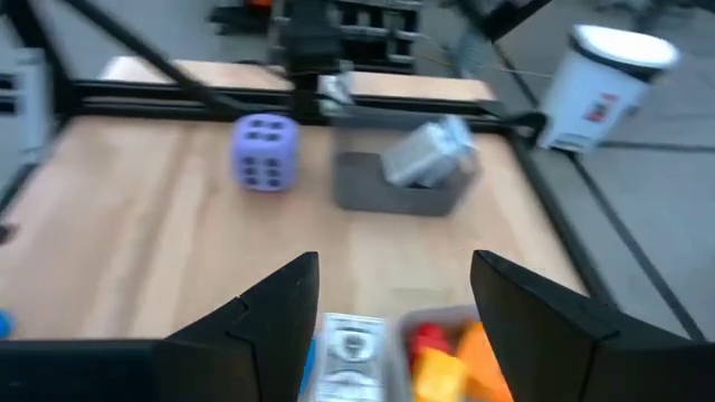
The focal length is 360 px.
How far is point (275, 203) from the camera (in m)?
0.50
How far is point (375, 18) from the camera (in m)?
2.04
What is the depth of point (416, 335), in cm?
34.1
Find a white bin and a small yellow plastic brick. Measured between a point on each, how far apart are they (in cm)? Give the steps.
White bin: pixel (617, 59), depth ≈ 163.3 cm
Small yellow plastic brick: pixel (440, 373), depth ≈ 29.4 cm
Difference in the image plane ≈ 136.6 cm
Depth difference = 163.3 − 29.4 = 133.9 cm
Straight-line distance = √(difference in the image plane² + depth difference²) = √(136.6² + 133.9²) = 191.3 cm
